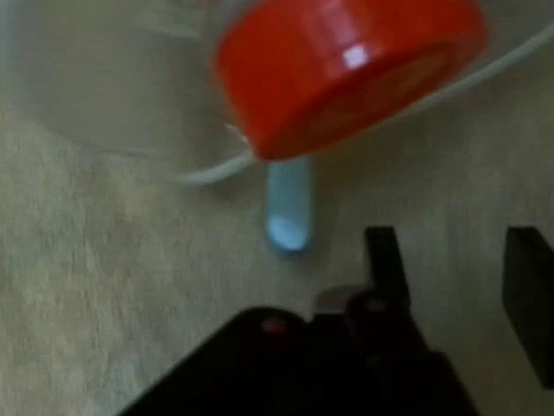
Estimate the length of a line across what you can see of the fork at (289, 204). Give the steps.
Physical size ≈ 1.5 cm
Edge pixels: (266, 204), (312, 205)
Apparent size = √((312 - 266)² + (205 - 204)²) = 46 px
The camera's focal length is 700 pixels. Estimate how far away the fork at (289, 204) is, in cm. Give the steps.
Depth = focal length × physical size / apparent size = 700 × 1.5 / 46 = 22.8 cm
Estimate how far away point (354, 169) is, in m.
0.230
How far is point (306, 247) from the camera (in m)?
0.225
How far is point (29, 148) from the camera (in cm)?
24.3
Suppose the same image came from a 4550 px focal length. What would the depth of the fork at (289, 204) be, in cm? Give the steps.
Depth = focal length × physical size / apparent size = 4550 × 1.5 / 46 = 148.4 cm
